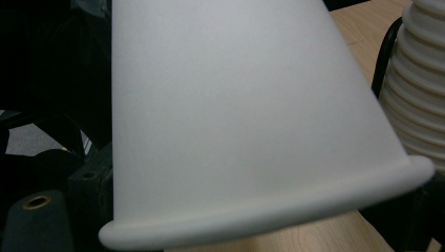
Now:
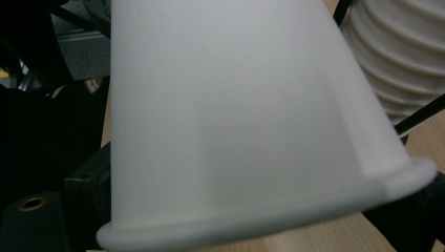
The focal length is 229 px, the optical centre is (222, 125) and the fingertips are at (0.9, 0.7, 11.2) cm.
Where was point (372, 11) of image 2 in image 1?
[416, 58]
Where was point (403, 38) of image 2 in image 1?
out of view
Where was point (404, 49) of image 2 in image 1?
out of view
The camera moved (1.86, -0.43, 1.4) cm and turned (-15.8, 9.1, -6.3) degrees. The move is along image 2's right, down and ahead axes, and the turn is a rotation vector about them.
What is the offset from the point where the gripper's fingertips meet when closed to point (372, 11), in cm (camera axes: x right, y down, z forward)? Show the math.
Match in image 1: (416, 58)
Lens distortion: small, but the point shifts too little to triangulate reliably
Depth by eye: about 11.8 cm
Right of the camera = (x - centre x) * depth / focal length = (372 - 222) * 11.8 / 229 = 7.7 cm
Down from the camera = (y - centre y) * depth / focal length = (11 - 125) * 11.8 / 229 = -5.9 cm
Offset = (right, down, depth) - fingertips = (7.7, -5.9, 11.8) - (0.9, 0.7, 11.2) = (6.8, -6.6, 0.6) cm
If I closed now, would that point be between the fingertips? no
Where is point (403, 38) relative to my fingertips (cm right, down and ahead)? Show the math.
Match in image 1: out of view, so can't triangulate
Depth by eye: about 10.9 cm
Right of the camera = (x - centre x) * depth / focal length = (403 - 222) * 10.9 / 229 = 8.6 cm
Down from the camera = (y - centre y) * depth / focal length = (38 - 125) * 10.9 / 229 = -4.1 cm
Offset = (right, down, depth) - fingertips = (8.6, -4.1, 10.9) - (0.9, 0.7, 11.2) = (7.7, -4.8, -0.3) cm
If I closed now, would that point be between the fingertips? no
